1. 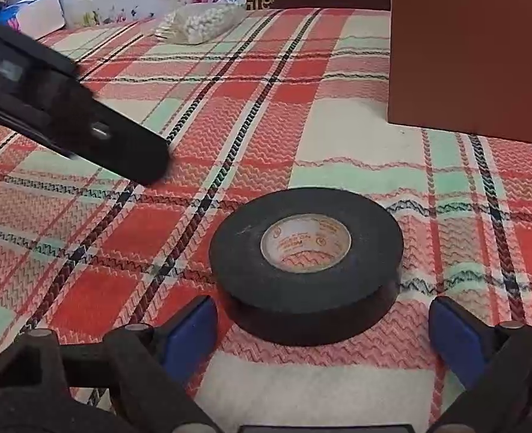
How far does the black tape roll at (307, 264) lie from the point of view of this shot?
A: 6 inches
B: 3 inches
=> A: 6 inches
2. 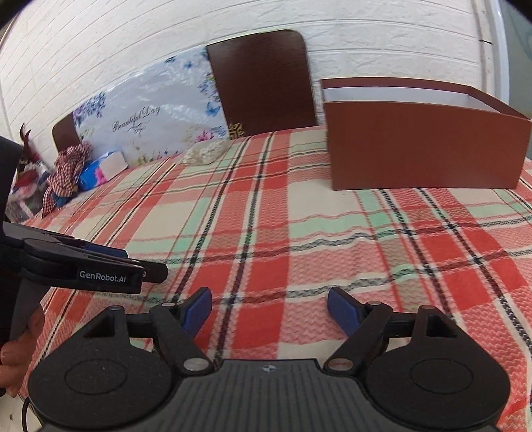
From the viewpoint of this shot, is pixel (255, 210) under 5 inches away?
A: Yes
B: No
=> B: No
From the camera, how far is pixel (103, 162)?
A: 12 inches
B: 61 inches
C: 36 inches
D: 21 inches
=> D: 21 inches
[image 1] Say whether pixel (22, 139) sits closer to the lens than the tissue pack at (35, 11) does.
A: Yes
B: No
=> A: Yes
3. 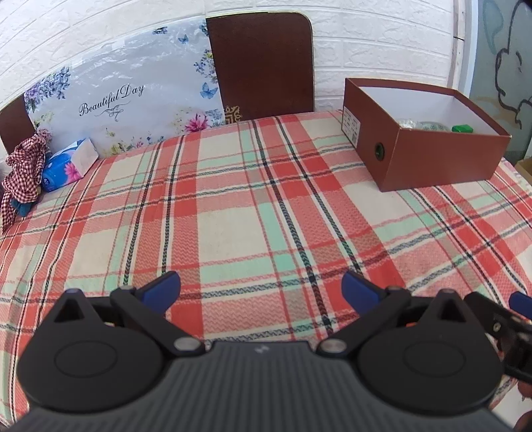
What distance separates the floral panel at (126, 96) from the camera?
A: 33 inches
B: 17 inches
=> B: 17 inches
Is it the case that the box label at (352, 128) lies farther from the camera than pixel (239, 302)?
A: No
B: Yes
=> B: Yes
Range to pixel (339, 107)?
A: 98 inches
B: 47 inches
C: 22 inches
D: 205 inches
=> C: 22 inches
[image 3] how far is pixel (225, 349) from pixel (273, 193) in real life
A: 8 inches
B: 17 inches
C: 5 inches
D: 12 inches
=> D: 12 inches
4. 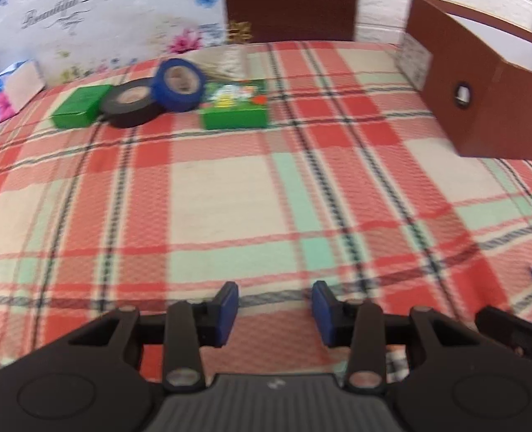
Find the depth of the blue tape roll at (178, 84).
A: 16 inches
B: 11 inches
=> B: 11 inches
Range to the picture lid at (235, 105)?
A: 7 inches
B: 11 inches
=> B: 11 inches
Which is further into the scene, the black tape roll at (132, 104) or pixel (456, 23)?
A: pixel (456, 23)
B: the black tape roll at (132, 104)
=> B: the black tape roll at (132, 104)
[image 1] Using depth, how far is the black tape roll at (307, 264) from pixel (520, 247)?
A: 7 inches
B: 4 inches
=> B: 4 inches
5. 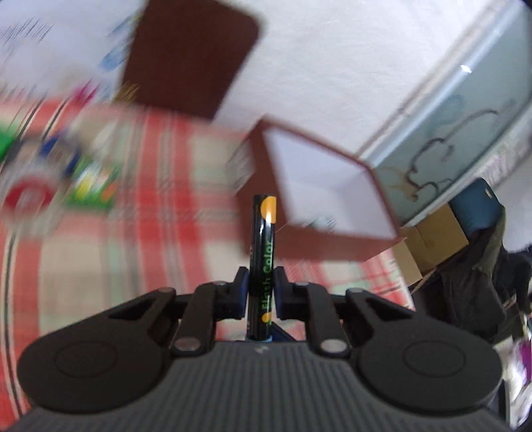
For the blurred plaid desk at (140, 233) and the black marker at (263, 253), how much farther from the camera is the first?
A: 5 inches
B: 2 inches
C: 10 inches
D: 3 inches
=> A: 5 inches
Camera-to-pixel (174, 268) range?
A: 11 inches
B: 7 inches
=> A: 11 inches
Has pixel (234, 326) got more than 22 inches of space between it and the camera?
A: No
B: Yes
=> A: No
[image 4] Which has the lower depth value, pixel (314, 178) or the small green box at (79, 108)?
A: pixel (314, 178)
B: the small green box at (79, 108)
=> A: pixel (314, 178)
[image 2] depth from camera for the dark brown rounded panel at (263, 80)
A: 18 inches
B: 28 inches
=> A: 18 inches
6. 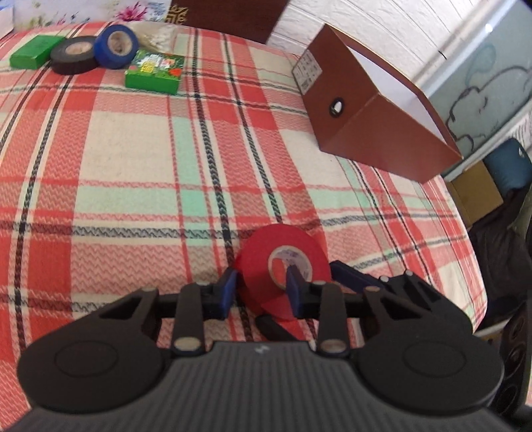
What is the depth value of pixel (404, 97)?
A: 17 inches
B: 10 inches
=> A: 17 inches
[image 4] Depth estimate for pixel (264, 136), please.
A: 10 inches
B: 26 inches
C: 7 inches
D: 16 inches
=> A: 10 inches
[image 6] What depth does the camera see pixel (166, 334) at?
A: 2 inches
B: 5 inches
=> B: 5 inches
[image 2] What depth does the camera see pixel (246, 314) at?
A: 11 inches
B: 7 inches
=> B: 7 inches
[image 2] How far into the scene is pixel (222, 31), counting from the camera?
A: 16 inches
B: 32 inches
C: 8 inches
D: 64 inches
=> A: 16 inches
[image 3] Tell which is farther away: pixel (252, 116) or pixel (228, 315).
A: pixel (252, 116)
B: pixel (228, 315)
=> A: pixel (252, 116)
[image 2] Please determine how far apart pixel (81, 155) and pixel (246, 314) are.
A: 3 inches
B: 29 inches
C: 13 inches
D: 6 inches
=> B: 29 inches
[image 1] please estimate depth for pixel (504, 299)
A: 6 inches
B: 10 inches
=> A: 6 inches
